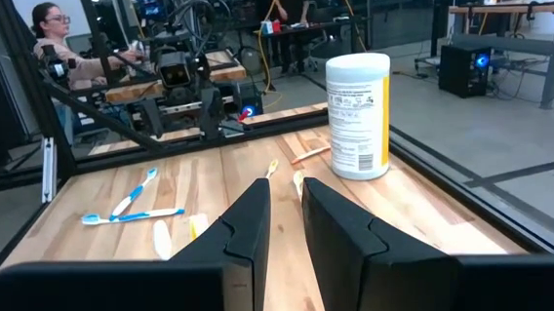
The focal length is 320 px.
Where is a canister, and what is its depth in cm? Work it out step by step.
Location: (358, 115)
Edge pixels: (329, 116), (389, 116)
Apparent span = 389 - 329 = 60 px
True span: about 10.3 cm
Depth = focal length * true span / apparent span = 320 * 10.3 / 60 = 54.9 cm
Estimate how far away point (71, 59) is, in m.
1.842
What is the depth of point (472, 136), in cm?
242.8
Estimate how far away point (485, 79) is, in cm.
303.6
